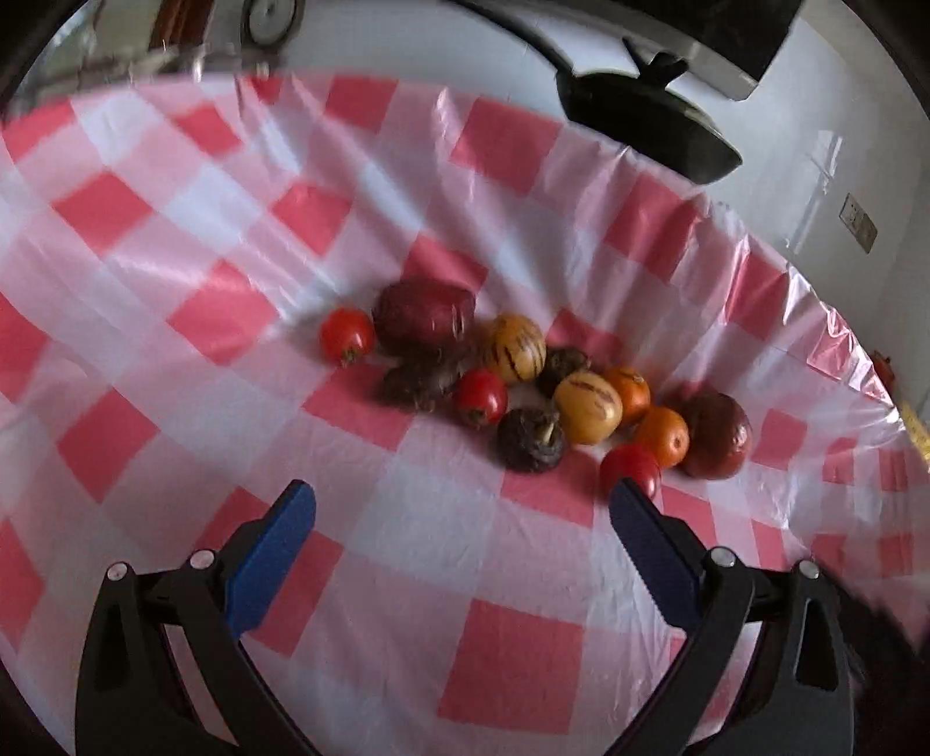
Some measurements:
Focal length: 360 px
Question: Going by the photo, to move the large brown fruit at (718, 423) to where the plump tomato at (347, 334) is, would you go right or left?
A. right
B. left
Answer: B.

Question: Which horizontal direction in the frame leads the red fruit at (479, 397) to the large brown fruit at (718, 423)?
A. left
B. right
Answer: B.

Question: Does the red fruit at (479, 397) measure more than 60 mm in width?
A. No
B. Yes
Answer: A.

